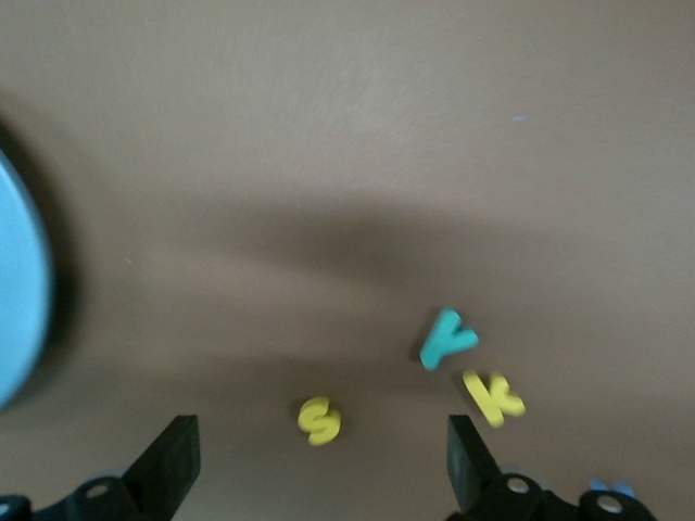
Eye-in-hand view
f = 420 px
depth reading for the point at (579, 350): 9.2 in
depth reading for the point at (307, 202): 8.5 in
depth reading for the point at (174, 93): 7.9 in
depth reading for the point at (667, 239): 8.6 in
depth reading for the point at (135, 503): 4.2 in
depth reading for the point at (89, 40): 7.7 in
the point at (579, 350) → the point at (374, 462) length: 5.3 in
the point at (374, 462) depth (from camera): 9.9 in
